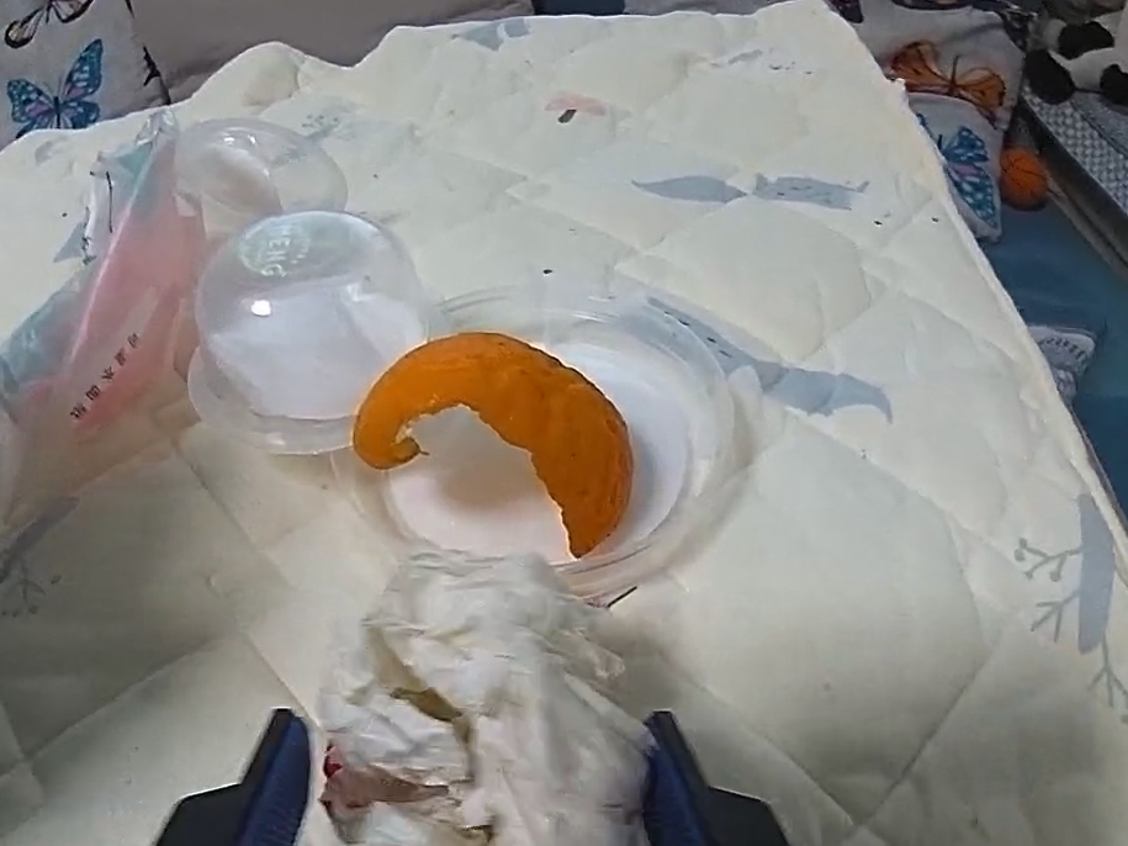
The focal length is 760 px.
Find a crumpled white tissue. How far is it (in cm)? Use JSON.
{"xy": [485, 752], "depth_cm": 10.0}
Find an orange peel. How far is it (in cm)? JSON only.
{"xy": [528, 419], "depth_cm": 14.1}
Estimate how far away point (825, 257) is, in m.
0.23
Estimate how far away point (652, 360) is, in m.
0.20
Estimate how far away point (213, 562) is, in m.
0.18
